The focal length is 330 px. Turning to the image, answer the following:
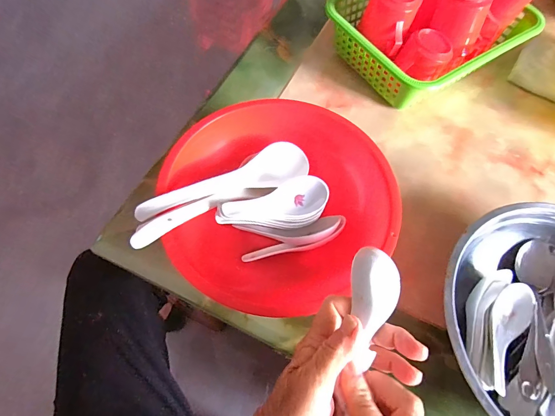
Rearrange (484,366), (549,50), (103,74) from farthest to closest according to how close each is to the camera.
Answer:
1. (103,74)
2. (549,50)
3. (484,366)

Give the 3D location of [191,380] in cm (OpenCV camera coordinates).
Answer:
(-19.8, 39.9, 76.4)

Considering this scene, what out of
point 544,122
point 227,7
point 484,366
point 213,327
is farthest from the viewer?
point 227,7

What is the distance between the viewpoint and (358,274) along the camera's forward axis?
0.835ft

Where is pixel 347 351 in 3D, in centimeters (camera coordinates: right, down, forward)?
(4.6, 9.5, 21.8)

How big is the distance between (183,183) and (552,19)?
2.431 ft

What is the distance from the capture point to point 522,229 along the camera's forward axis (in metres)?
0.390

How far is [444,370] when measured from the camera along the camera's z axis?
1.135ft

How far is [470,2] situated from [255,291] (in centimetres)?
47.6

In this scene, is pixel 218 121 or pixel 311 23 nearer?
pixel 218 121

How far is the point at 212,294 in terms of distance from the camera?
0.306 meters

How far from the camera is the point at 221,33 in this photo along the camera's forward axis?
184.5 cm

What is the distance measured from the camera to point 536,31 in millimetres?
491

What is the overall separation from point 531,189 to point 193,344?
2.416ft

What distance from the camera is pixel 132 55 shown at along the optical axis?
1174 millimetres

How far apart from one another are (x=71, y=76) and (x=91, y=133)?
0.213 metres

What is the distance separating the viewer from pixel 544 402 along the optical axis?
1.012ft

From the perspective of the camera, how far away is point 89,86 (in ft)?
3.782

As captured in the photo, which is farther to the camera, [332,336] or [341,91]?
[341,91]

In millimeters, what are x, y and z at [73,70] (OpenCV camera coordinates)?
(-712, -481, 1149)

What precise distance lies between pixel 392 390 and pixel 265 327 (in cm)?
17.0

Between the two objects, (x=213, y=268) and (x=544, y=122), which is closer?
(x=213, y=268)

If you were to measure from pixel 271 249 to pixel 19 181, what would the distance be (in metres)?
1.065
